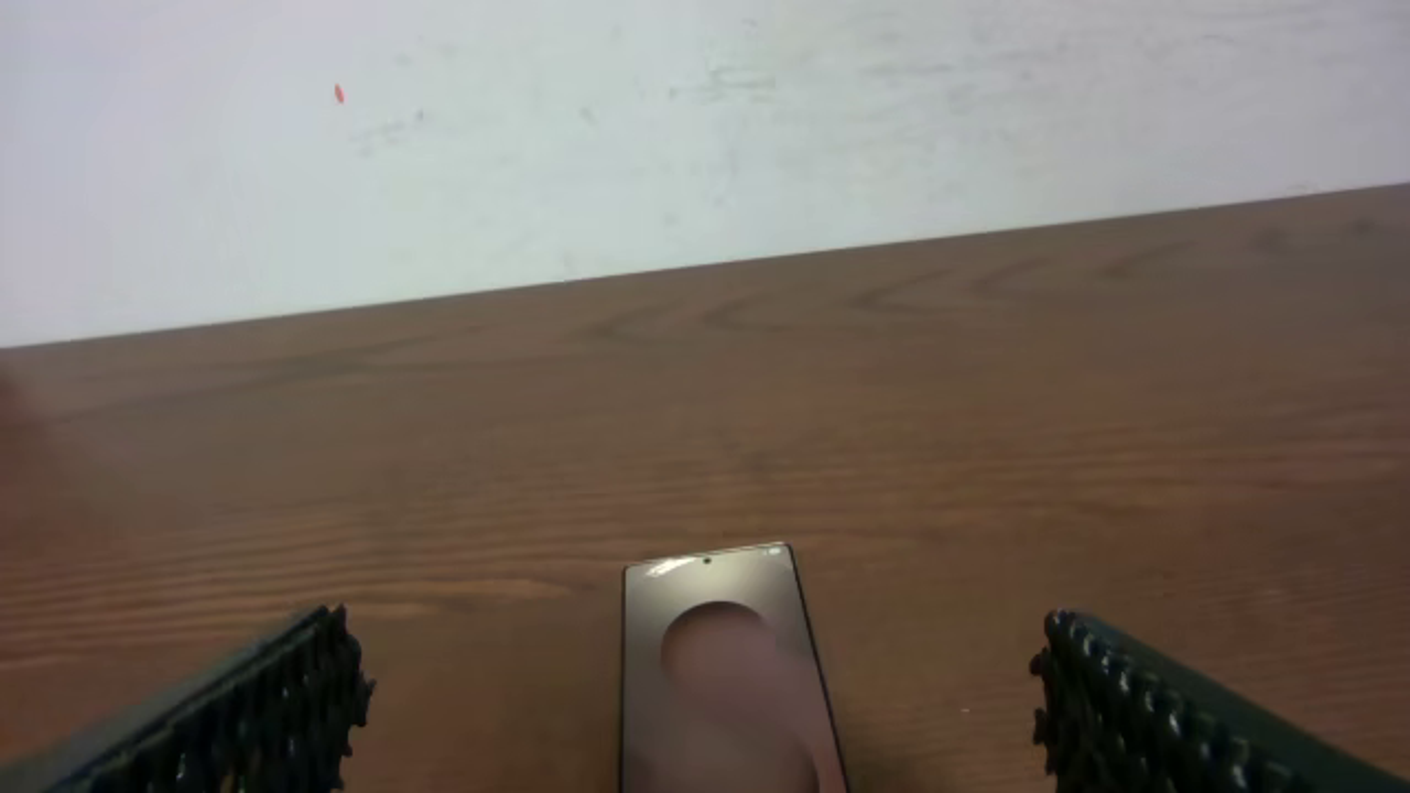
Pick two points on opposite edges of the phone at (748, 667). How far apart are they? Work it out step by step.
True size ≈ 7.8 cm
Edge pixels: (622, 667), (820, 667)
Size in the image = 820 - 622 = 198 px
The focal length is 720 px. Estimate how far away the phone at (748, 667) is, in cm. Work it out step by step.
Distance = focal length * true size / size in the image = 720 * 7.8 / 198 = 28.4 cm
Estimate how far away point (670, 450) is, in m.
0.402
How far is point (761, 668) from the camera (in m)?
0.280
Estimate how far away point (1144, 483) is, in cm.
35.0
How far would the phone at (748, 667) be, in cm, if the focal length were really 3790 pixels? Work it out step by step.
Distance = focal length * true size / size in the image = 3790 * 7.8 / 198 = 149.3 cm
